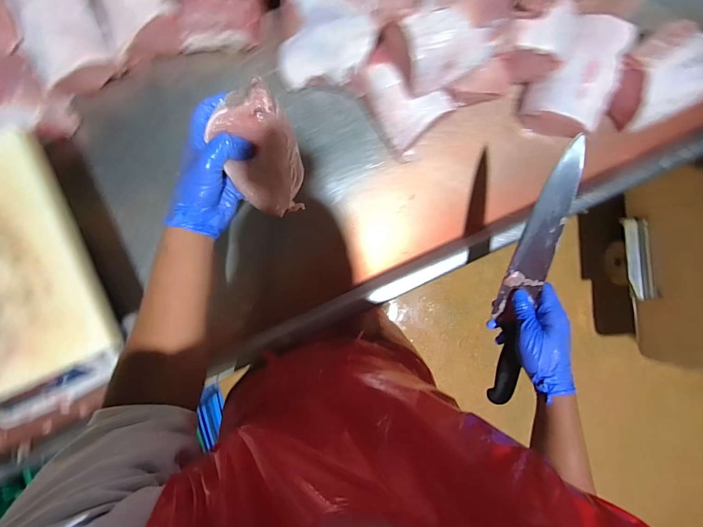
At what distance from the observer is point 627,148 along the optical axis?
61.6 centimetres

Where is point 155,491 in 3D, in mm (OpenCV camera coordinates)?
(-106, 124, 191)

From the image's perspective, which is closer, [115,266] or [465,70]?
[465,70]

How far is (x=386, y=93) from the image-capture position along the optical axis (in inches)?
23.10

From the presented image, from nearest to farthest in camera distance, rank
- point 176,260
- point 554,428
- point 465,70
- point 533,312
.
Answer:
point 176,260 < point 554,428 < point 533,312 < point 465,70

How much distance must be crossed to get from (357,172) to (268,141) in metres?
0.28

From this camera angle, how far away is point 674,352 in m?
1.34

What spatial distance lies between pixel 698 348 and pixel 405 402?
4.994 feet

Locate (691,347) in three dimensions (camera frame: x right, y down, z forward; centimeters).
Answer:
(118.6, 29.5, 127.9)

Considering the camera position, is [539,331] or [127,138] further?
[127,138]

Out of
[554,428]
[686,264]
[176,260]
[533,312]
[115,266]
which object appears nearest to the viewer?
[176,260]

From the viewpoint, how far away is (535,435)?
449 mm

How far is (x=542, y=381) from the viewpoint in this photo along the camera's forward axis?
1.429 feet

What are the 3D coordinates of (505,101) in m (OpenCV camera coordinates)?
(0.261, -0.274, 0.633)

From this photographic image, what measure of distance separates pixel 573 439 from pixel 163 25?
802mm

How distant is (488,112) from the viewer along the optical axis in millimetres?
635

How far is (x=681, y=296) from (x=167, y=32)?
1.62 metres

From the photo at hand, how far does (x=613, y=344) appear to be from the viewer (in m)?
1.52

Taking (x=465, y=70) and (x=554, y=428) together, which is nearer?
(x=554, y=428)

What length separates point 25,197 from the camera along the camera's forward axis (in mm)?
449

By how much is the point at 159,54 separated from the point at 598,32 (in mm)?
696

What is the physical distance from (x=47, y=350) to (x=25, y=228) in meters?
0.16

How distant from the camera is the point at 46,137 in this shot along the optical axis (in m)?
0.61
